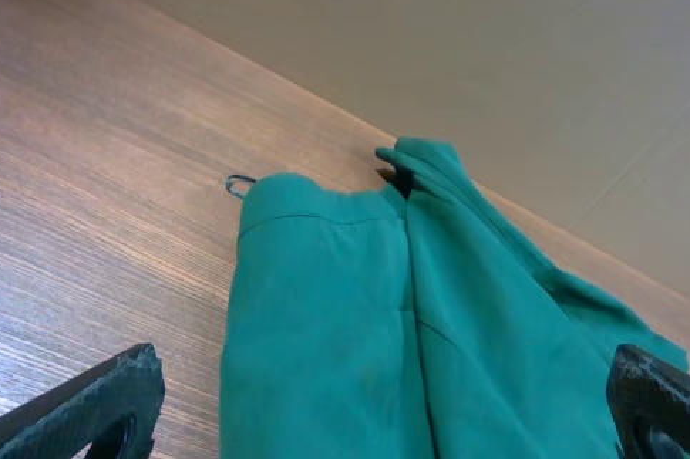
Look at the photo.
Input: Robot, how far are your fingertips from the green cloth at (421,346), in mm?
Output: roughly 227 mm
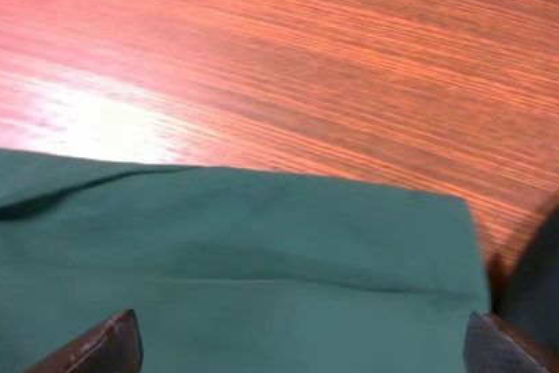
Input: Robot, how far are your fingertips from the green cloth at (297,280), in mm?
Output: roughly 121 mm
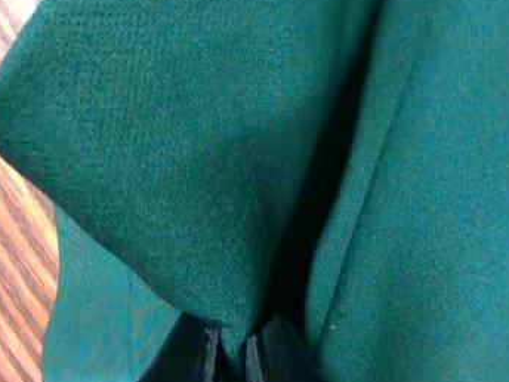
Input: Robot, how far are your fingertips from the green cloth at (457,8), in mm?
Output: roughly 78 mm
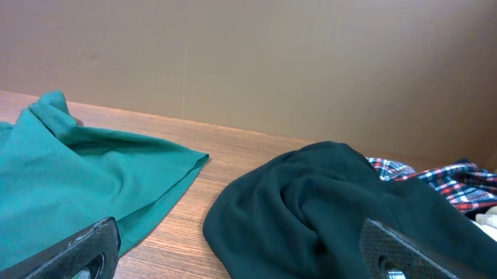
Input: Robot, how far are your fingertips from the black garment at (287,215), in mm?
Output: roughly 184 mm
